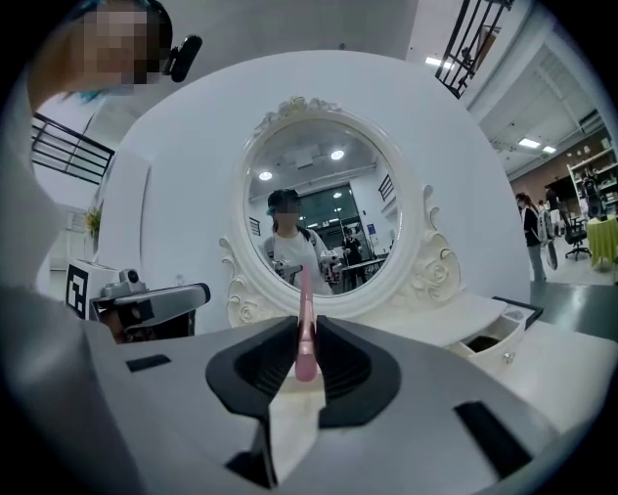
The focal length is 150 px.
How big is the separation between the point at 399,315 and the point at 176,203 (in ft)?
3.00

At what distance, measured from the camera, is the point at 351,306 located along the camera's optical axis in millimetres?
329

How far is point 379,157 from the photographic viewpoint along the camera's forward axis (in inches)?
14.94

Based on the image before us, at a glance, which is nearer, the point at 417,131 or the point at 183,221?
the point at 417,131

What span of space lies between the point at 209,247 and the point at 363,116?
661 millimetres

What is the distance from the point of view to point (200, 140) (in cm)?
52.6

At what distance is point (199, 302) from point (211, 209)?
0.45m

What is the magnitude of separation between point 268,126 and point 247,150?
4.22 inches

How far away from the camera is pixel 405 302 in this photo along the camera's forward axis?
316 mm

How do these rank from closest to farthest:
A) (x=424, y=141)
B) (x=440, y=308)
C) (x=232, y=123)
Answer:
(x=440, y=308)
(x=424, y=141)
(x=232, y=123)

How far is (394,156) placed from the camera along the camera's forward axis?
0.34 meters

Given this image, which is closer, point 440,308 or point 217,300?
point 440,308

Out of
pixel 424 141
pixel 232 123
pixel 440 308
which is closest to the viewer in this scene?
pixel 440 308

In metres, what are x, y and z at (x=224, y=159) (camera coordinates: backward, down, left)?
(-0.479, -0.338, 0.330)

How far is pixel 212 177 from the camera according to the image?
1.587 ft

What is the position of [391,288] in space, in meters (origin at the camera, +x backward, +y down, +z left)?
(-0.316, 0.097, -0.195)

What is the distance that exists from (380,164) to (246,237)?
0.45 meters

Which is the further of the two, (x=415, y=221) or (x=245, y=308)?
(x=245, y=308)

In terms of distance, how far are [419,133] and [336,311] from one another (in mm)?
598

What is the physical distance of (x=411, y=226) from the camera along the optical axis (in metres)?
0.32

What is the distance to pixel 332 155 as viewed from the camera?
42.3cm

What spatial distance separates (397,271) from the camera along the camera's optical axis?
1.040 ft

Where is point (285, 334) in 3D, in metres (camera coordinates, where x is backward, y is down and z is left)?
(-0.087, 0.055, 0.015)
